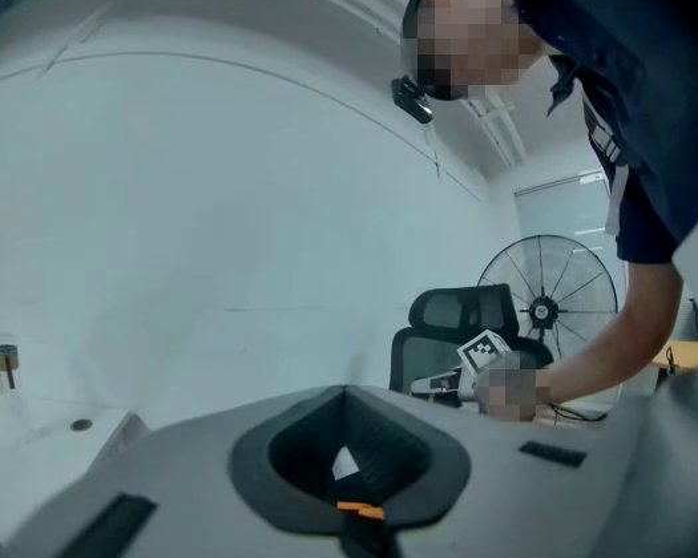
what depth is pixel column 382, row 234 at
(Unit: cm) Tell me briefly. Answer: Depth: 96.6 centimeters.
Depth difference? pixel column 503, row 153 vs. pixel column 450, row 292. (Unit: cm) Answer in a sentence. Answer: That's about 112.3 centimeters.
What's the camera's distance to pixel column 410, row 292 (cm)? Answer in a sentence. Answer: The camera is 104.5 centimeters from pixel column 410, row 292.
